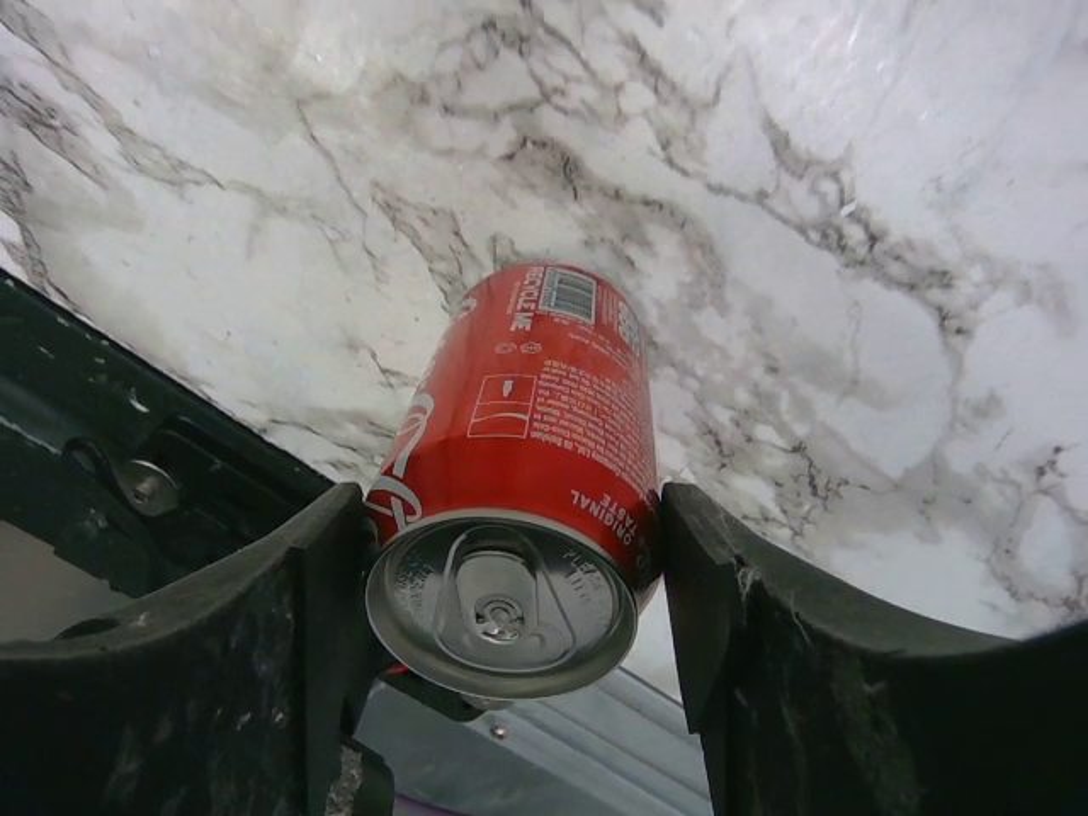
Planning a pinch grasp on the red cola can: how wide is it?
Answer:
The width of the red cola can is 0.060 meters.
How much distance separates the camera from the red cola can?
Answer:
From the look of it, the red cola can is 0.129 meters from the camera.
